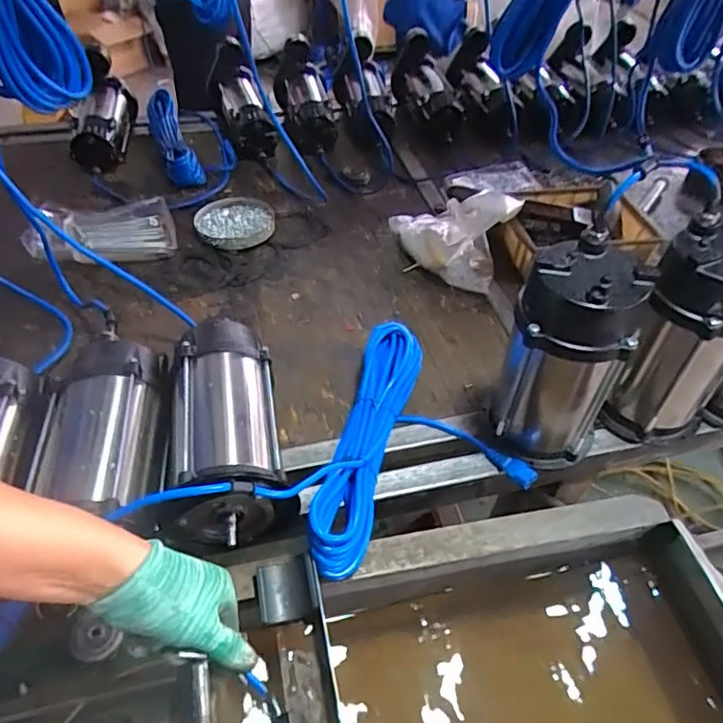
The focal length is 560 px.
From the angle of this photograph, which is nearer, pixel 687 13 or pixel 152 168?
pixel 687 13

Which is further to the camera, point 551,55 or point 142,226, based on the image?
point 551,55

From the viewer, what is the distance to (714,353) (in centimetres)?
62.7

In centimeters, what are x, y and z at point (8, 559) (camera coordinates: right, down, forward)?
(-24.0, 13.5, 36.6)

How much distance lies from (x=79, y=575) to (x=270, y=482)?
0.189 metres

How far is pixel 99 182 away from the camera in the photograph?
1.085m

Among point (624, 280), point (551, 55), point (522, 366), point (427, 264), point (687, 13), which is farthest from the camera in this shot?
point (551, 55)

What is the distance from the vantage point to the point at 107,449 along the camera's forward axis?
1.810ft

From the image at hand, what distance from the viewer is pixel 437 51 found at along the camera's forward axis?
1763 mm

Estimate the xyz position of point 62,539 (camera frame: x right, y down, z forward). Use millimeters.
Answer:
(-213, 127, 386)

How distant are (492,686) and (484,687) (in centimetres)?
1.1

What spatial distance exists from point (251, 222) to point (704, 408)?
765mm

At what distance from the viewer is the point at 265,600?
22.05 inches

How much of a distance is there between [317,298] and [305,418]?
9.58 inches

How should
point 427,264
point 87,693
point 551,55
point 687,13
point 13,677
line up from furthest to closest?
point 551,55
point 13,677
point 87,693
point 427,264
point 687,13

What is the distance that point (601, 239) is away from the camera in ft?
1.885

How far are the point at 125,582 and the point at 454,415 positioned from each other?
465 millimetres

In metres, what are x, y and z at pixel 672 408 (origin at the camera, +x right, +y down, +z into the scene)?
(0.381, 0.059, 0.695)

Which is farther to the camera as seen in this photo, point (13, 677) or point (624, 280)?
point (13, 677)

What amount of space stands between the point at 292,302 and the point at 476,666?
590 mm

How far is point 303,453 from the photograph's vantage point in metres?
0.700

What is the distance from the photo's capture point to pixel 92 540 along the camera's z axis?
39.6 centimetres

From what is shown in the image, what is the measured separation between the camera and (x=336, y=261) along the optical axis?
0.961m
